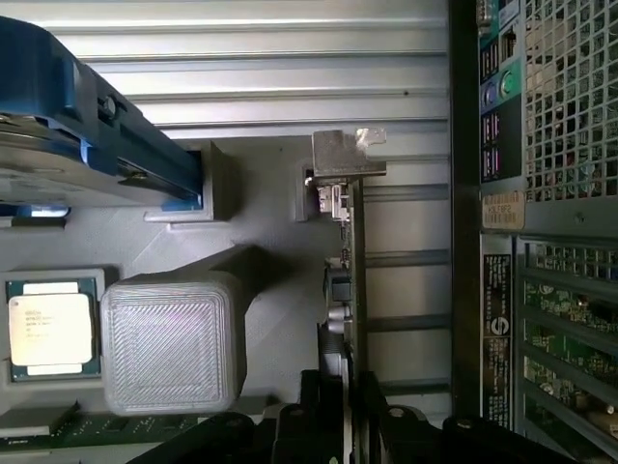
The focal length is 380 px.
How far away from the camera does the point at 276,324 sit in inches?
8.65

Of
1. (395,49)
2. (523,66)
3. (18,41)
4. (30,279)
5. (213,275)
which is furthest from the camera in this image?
(395,49)

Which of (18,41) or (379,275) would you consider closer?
(18,41)

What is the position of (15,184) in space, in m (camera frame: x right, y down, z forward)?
(-0.096, -0.017, 0.123)

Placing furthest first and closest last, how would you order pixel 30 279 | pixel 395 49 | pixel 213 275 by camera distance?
pixel 395 49 > pixel 30 279 > pixel 213 275

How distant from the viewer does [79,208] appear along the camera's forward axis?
0.209m

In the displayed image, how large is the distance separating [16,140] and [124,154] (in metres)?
0.025

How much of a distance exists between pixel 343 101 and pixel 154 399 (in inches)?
7.49

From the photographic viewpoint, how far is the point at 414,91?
0.222m

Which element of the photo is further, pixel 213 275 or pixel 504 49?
pixel 504 49

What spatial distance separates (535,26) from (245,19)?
5.90 inches

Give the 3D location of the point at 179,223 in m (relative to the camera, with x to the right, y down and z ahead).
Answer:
(-0.072, -0.007, 0.212)

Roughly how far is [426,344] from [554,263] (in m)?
0.085

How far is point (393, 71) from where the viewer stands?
0.727 feet

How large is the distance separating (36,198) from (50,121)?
0.117 metres

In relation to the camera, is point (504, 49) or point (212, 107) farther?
point (212, 107)

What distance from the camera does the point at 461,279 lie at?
0.208 m

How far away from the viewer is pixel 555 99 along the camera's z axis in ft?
0.480

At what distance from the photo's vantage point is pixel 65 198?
6.55 inches

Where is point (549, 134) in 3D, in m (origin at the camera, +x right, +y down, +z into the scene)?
(0.098, -0.041, 0.153)

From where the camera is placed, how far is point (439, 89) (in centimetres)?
22.2

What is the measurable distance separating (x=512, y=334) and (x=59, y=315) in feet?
0.798

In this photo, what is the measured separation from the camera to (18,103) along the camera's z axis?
6.2cm
